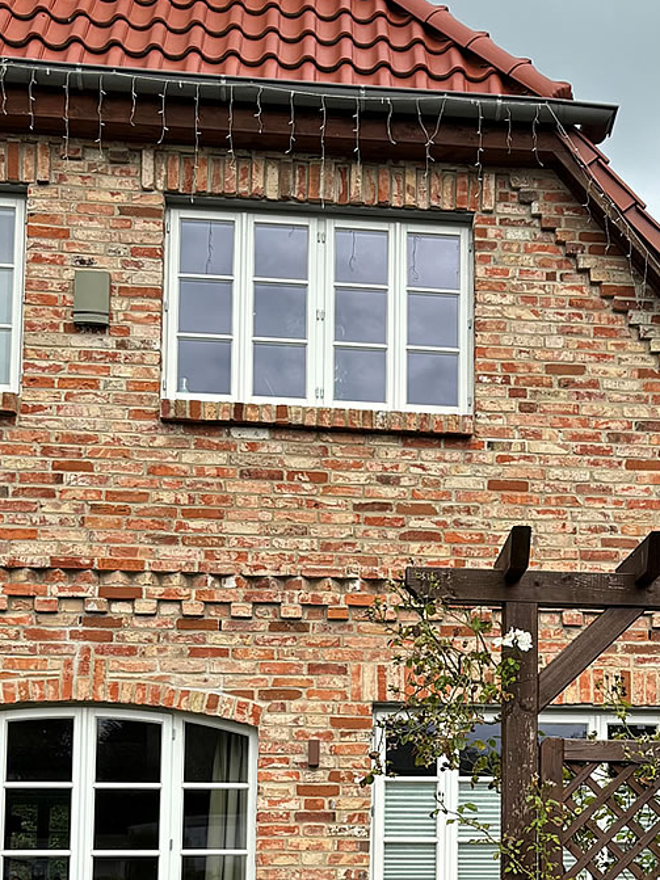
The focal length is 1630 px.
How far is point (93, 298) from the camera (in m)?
8.80
